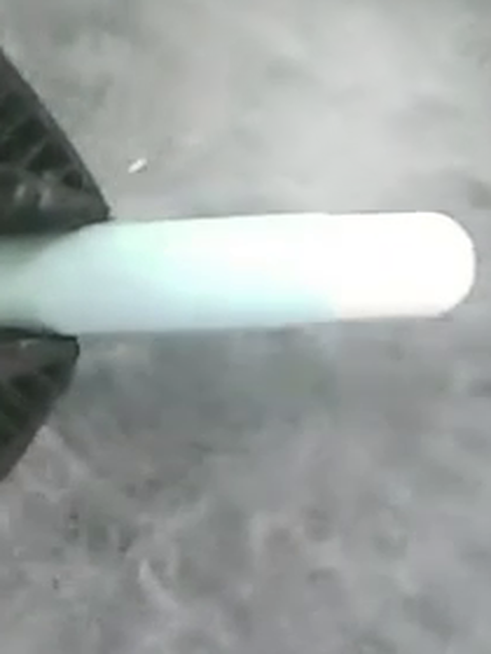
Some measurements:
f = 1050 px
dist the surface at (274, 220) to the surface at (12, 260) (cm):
3.1
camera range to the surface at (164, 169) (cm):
14.0
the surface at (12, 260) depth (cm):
12.2
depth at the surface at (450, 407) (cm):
13.5
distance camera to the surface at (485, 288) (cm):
13.4
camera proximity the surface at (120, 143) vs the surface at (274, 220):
surface at (274, 220)
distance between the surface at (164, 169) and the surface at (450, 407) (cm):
4.9
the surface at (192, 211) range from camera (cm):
13.9
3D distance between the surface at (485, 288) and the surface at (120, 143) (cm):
5.2
